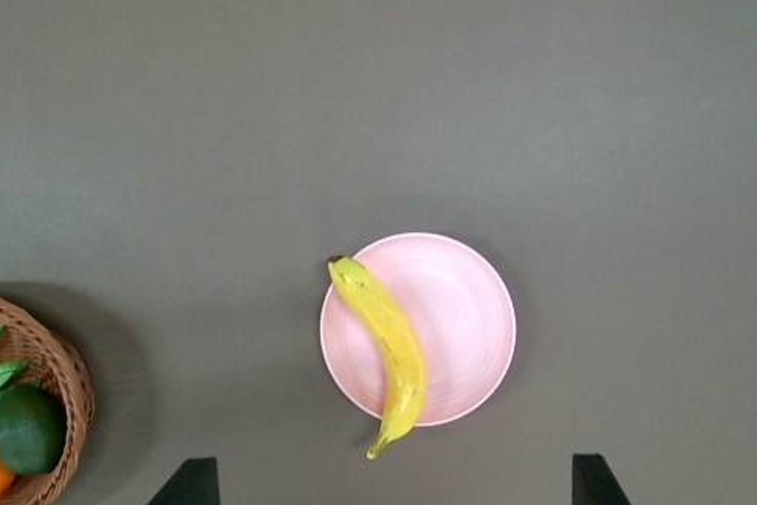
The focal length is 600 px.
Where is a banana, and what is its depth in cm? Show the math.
Location: (367, 299)
Edges: (367, 270), (401, 435)
Span in the image = √((401 − 367)² + (435 − 270)²) = 168 px
Real span ≈ 16.8 cm
Depth = focal length × real span ÷ span in the image = 600 × 16.8 ÷ 168 = 60.0 cm
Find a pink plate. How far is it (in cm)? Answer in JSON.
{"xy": [454, 299], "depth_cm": 62.1}
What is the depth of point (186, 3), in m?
0.610
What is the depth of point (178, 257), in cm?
62.7
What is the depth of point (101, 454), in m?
0.641
